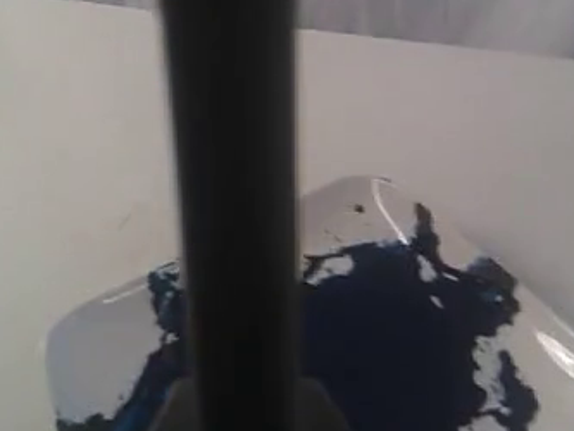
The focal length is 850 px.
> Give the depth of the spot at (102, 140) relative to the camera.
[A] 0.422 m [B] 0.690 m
[B] 0.690 m
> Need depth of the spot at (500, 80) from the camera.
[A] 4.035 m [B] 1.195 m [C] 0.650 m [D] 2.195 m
[C] 0.650 m
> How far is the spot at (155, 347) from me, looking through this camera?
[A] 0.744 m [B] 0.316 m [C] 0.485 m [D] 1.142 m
[C] 0.485 m
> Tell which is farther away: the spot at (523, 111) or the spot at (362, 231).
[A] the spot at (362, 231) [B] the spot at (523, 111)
[B] the spot at (523, 111)
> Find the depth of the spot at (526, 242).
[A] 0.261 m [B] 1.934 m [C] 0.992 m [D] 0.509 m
[D] 0.509 m
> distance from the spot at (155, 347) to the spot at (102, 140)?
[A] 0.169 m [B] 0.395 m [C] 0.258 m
[C] 0.258 m
